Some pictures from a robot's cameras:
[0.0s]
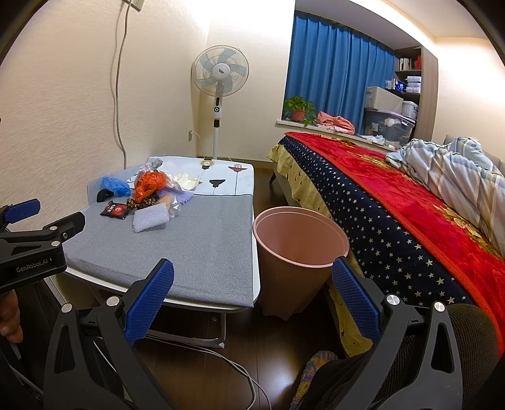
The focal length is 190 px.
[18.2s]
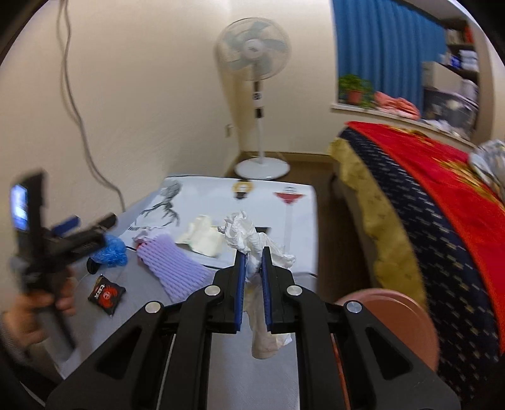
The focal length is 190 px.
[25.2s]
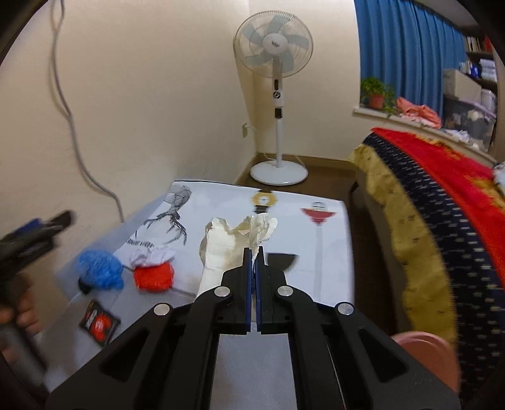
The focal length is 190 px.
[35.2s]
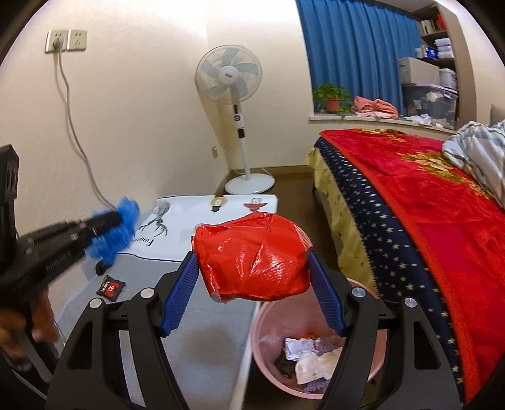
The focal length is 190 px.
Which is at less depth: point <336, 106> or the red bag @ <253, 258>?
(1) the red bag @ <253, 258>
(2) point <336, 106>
1
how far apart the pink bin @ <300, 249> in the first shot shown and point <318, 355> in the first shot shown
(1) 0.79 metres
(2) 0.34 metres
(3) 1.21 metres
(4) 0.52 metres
2
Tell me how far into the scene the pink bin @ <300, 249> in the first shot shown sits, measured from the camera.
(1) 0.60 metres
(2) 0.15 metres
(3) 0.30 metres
1
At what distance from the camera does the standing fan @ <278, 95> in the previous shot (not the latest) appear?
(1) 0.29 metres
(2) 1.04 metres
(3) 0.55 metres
2
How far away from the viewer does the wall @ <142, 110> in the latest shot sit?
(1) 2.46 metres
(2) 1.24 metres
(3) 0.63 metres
3
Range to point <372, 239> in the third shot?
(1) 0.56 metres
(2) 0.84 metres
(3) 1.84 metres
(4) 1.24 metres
2
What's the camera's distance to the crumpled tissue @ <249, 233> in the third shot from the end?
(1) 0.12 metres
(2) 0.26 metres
1
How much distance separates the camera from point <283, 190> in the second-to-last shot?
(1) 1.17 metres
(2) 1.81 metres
1
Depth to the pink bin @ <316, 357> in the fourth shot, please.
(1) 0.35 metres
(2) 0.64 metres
1
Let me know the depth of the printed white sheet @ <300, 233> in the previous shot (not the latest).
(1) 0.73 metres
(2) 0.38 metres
2
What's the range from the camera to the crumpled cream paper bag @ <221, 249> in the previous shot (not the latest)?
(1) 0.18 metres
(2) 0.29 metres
1
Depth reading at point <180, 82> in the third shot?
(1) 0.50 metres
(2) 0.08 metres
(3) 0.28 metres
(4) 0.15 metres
1
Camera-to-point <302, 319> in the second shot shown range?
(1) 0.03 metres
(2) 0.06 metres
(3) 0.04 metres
2
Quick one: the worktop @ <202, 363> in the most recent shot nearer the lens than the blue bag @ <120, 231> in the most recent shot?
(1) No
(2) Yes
1
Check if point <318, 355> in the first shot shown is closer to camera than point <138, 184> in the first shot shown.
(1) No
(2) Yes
2
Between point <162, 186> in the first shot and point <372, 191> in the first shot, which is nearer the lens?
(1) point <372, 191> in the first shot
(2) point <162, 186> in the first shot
1
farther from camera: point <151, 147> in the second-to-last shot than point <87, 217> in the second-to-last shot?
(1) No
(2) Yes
2
